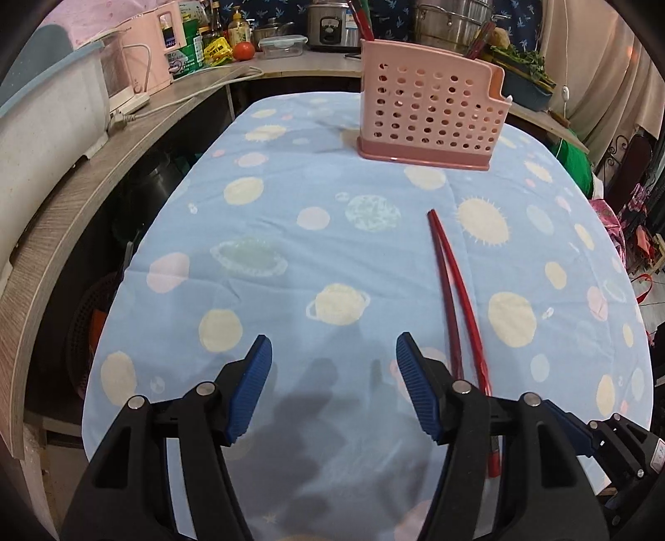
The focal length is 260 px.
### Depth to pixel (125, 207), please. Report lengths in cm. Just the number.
40.6

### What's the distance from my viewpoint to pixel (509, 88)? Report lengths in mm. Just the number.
486

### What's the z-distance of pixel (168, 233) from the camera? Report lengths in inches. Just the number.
8.8

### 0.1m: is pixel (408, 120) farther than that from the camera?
yes

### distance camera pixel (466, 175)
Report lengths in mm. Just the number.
272

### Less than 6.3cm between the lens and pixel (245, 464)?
no

